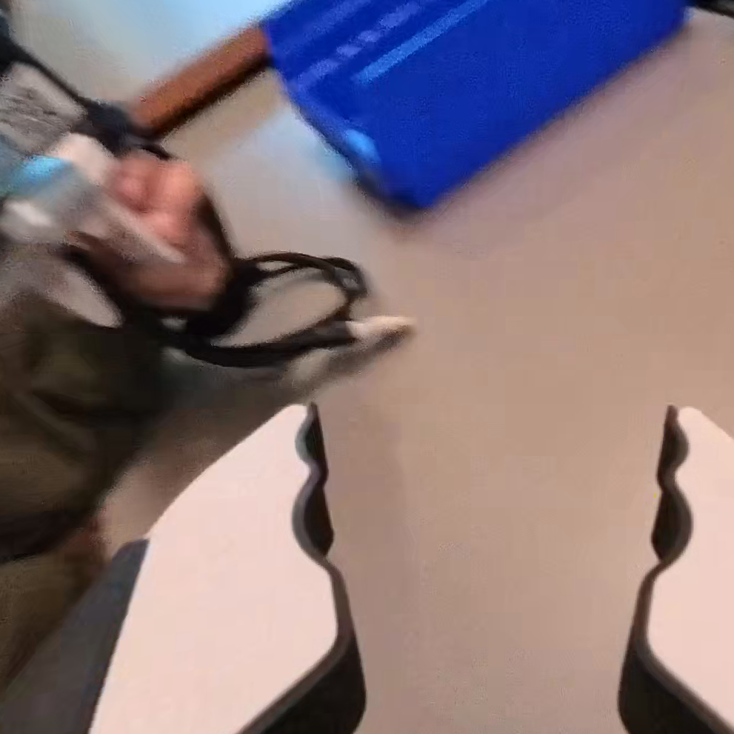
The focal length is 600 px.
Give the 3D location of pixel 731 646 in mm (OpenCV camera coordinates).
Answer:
(44, 34, 61)

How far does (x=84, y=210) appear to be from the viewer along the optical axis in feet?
0.707

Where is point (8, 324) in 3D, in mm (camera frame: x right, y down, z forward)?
(-207, -20, 424)

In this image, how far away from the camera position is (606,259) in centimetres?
34.9

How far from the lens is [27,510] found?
1.416 feet

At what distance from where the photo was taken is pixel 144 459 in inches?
17.34

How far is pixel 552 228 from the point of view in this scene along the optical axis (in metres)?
0.391

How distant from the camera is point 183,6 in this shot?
3.190 feet

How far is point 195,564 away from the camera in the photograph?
0.088 meters

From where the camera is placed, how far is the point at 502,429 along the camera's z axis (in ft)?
1.013

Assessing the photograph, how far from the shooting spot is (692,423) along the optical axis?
105mm
